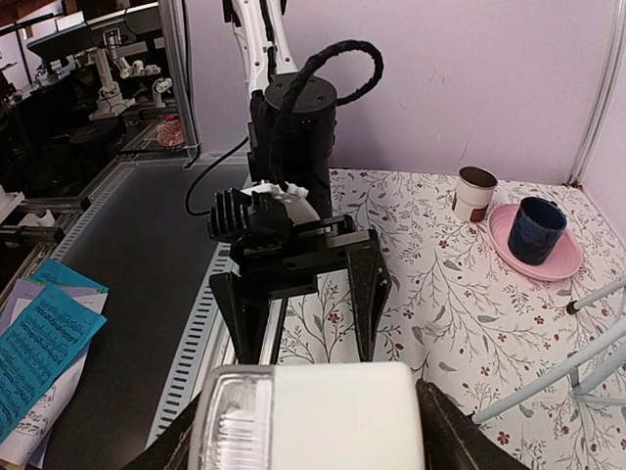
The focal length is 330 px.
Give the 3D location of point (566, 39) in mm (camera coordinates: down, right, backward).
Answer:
(-437, 570, -514)

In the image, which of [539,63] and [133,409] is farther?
[539,63]

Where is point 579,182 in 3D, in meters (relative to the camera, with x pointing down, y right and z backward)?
(-0.138, 0.727, -0.708)

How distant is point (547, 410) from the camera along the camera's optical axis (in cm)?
30.7

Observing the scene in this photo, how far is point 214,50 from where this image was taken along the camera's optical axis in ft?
2.08

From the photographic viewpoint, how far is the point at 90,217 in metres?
0.63

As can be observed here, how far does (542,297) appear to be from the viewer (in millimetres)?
441

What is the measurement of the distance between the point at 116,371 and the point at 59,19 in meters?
4.09

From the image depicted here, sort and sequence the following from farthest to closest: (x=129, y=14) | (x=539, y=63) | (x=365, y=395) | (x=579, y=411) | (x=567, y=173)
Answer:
(x=567, y=173) → (x=129, y=14) → (x=539, y=63) → (x=579, y=411) → (x=365, y=395)

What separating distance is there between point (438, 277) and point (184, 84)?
66.2cm

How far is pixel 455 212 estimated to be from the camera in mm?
598

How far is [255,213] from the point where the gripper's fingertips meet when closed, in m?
0.11

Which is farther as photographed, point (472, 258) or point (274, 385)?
point (472, 258)

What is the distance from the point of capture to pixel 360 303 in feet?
0.69

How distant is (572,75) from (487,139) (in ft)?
0.93

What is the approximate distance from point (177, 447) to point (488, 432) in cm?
37.9

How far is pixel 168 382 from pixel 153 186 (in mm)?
491

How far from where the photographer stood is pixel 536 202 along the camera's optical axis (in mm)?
487

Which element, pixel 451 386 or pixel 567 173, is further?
pixel 567 173

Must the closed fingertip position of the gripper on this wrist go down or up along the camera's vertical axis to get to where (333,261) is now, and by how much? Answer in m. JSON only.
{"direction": "up", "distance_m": 0.032}

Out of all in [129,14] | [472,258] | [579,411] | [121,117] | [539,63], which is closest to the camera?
[579,411]

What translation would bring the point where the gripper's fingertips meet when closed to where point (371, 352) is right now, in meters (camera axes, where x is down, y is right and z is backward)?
(0.024, 0.035, -0.110)

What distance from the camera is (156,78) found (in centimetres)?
103.6

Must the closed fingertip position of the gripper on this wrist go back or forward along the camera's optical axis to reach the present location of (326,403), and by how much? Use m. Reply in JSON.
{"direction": "back", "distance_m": 0.028}

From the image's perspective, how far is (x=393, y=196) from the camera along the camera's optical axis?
65.0cm

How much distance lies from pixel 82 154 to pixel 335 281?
156.8 cm

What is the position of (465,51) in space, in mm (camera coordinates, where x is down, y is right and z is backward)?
(-386, 321, -589)
